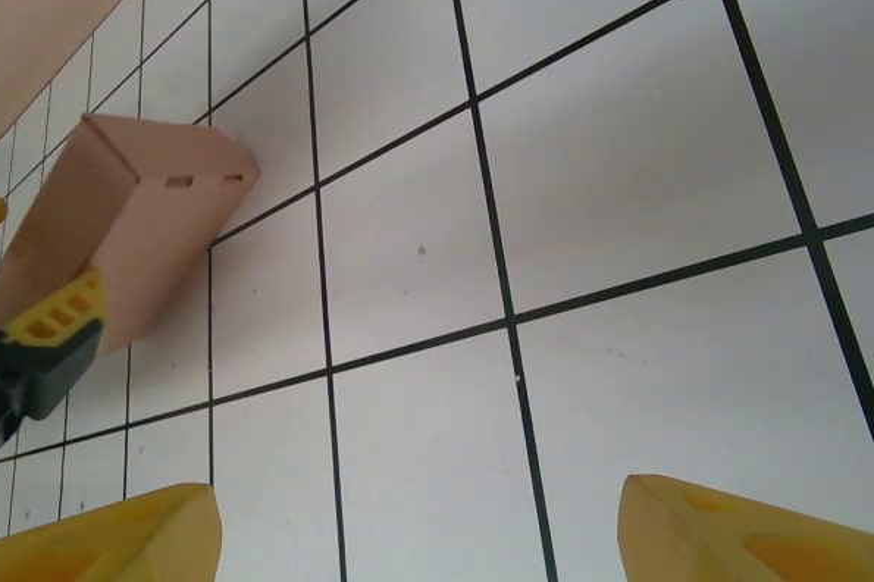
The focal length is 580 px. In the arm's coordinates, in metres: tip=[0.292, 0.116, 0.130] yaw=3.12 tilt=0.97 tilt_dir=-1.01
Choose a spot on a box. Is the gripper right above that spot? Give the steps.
Box: pixel (137, 194)
Where the gripper would land: (653, 487)
Gap right in the image ≈ -0.182 m
Gap up in the image ≈ 0.128 m
Image right, in the arm's axes = (cos(yaw), sin(yaw)) = (cos(3.12), sin(3.12)) = (-1.000, 0.022)
Image up, in the arm's axes = (-sin(yaw), cos(yaw)) = (-0.022, -1.000)
Move = gap right × image right + gap up × image up = -0.182 × (-1.000, 0.022) + 0.128 × (-0.022, -1.000) = (0.179, -0.132) m
New position = tip + move = (0.292, 0.116) + (0.179, -0.132) = (0.471, -0.016) m
Distance to move = √(0.179² + (-0.132)²) = 0.222 m
Lined up (within 0.02 m)? 0.222 ≥ 0.02, so no
